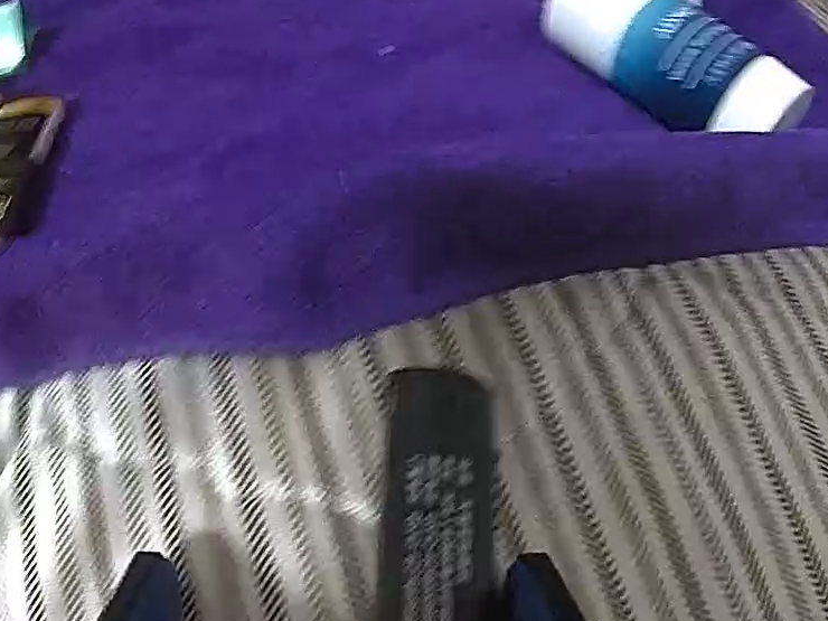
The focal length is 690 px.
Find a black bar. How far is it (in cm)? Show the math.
Position in the image: (438, 577)
Opposite edges: (376, 580), (501, 587)
Span in pixels = √((501 − 376)² + (587 − 580)²) = 125 px
True span ≈ 2.3 cm
Distance = focal length × true span / span in pixels = 690 × 2.3 / 125 = 12.7 cm
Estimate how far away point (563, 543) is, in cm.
12.7
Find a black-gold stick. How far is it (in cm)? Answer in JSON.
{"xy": [1, 169], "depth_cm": 16.1}
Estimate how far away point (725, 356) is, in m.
0.14
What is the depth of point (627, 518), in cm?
12.8
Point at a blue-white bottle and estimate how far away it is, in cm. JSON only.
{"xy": [678, 46], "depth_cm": 14.9}
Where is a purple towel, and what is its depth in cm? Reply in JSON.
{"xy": [298, 152], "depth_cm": 17.1}
